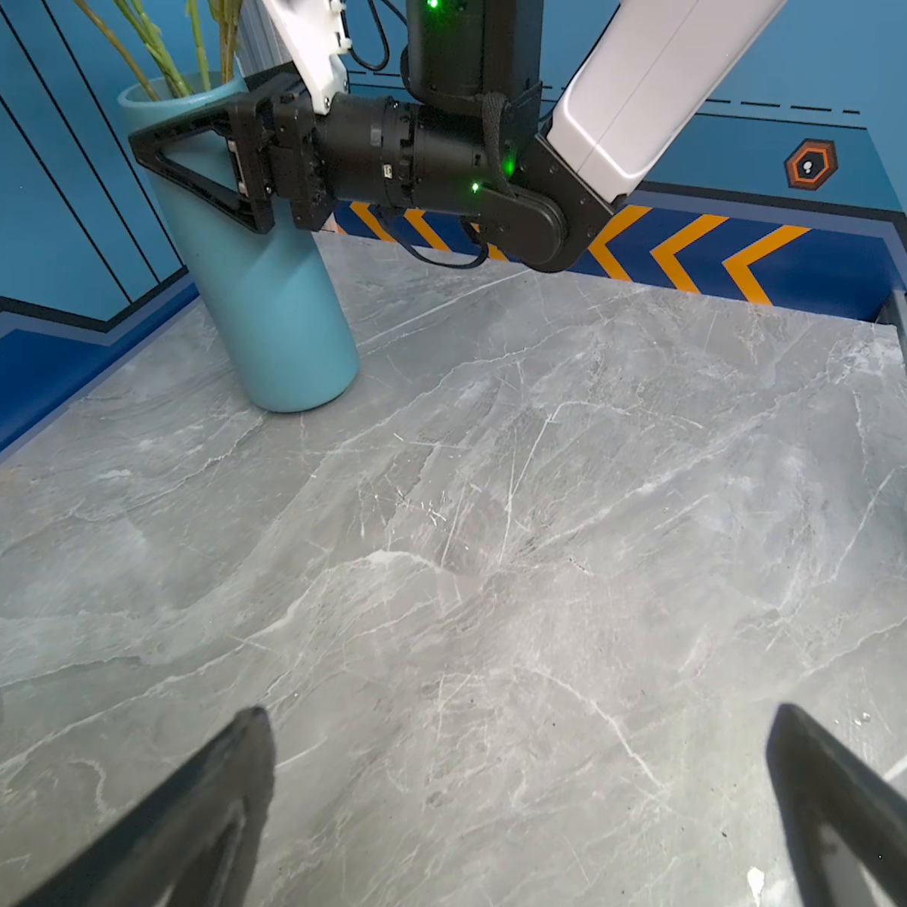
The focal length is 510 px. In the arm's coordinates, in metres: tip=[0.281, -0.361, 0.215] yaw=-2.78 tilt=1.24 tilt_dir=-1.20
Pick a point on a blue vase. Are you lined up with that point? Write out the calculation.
Blue vase: at (279, 314)
Where the gripper would land if lowered straight down: (529, 880)
Error right in the image ~ -0.173 m
Error up in the image ~ 0.292 m
Image right, in the arm's axes = (cos(yaw), sin(yaw)) = (cos(-2.78), sin(-2.78)) = (-0.935, -0.354)
Image up, in the arm's axes = (-sin(yaw), cos(yaw)) = (0.354, -0.935)
Move = error right * image right + error up * image up = -0.173 * (-0.935, -0.354) + 0.292 * (0.354, -0.935) = (0.265, -0.212) m
Target = tip + move = (0.281, -0.361) + (0.265, -0.212) = (0.546, -0.573) m
Length of the move = sqrt(0.265**2 + (-0.212)**2) = 0.339 m
Lined up (within 0.02 m)? 0.339 >= 0.02, so no
